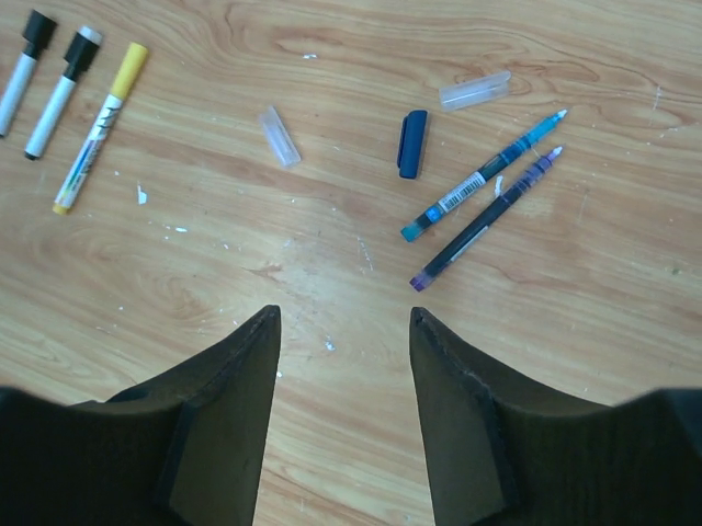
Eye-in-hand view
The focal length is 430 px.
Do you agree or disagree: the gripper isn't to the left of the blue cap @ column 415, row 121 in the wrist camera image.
Disagree
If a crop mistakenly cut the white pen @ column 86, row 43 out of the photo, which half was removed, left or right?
Left
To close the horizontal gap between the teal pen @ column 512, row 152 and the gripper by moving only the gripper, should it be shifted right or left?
Right
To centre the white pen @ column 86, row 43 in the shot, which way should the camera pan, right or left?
Left
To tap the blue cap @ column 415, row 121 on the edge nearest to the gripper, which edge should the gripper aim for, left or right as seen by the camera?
Left
